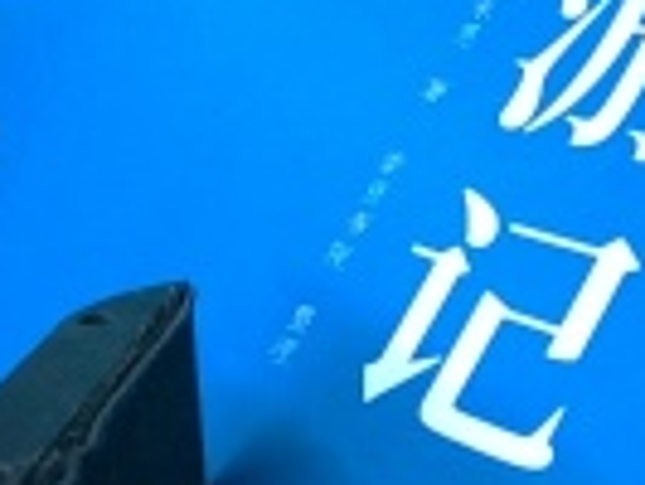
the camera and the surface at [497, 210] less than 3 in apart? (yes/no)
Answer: No.
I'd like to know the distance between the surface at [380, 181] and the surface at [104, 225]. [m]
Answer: 0.039 m.
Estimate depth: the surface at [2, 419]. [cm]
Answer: 7.3 cm.
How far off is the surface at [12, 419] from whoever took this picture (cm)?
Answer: 7.3 cm.
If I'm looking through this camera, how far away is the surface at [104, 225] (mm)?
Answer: 139 mm.
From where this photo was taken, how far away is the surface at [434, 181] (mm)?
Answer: 115 mm.
